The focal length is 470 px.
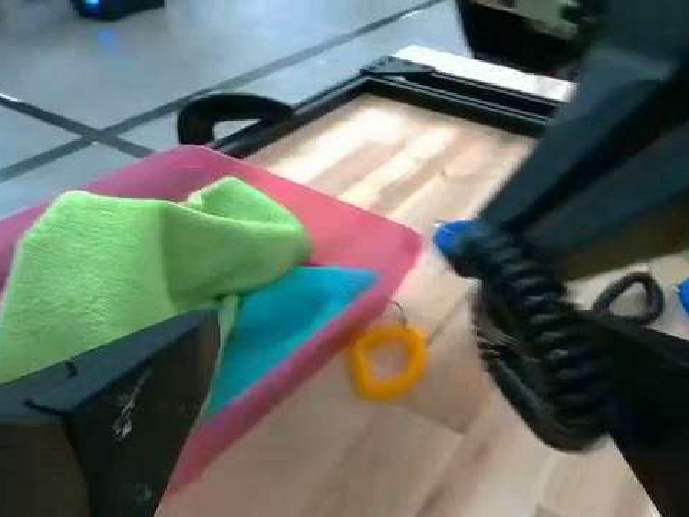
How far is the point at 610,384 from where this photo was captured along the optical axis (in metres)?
0.087

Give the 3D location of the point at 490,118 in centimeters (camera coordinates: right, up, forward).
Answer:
(16.5, 15.9, 52.9)

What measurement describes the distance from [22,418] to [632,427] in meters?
0.097

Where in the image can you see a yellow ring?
(385, 356)

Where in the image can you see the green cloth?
(138, 266)

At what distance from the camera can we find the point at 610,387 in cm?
8.7

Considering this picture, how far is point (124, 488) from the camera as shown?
7.1cm

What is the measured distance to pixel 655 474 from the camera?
0.260 feet

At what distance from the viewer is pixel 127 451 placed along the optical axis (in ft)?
0.233

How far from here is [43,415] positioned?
0.058 metres

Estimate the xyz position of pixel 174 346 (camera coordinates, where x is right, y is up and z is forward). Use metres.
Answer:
(-0.031, -0.016, 0.084)

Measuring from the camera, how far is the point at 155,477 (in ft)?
0.264

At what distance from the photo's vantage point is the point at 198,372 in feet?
0.311

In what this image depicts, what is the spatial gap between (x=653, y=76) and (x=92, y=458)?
13.9 cm
